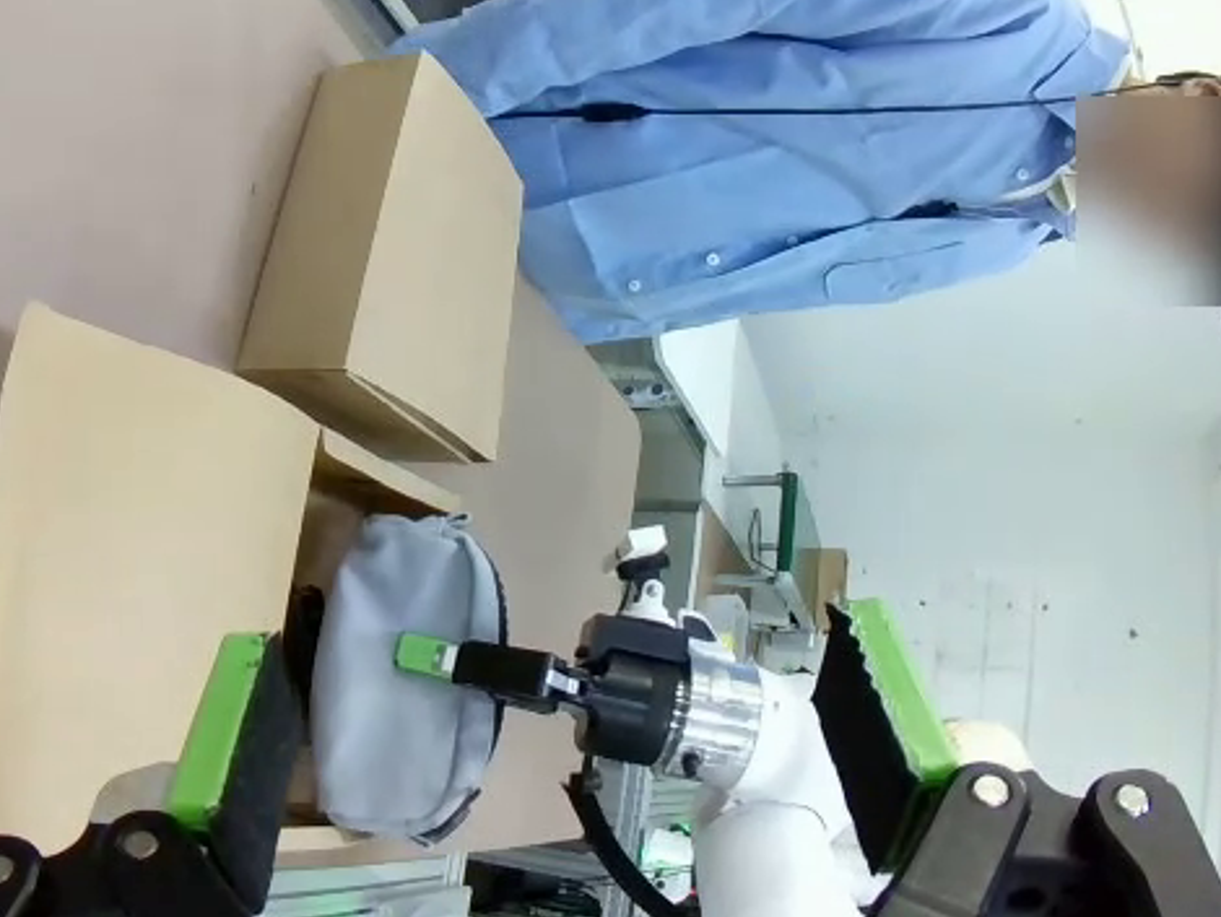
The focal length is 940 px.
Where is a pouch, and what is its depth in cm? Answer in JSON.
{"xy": [393, 674], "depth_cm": 57.5}
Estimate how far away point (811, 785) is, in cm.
57.1
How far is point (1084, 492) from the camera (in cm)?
314.1
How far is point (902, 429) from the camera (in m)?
3.557
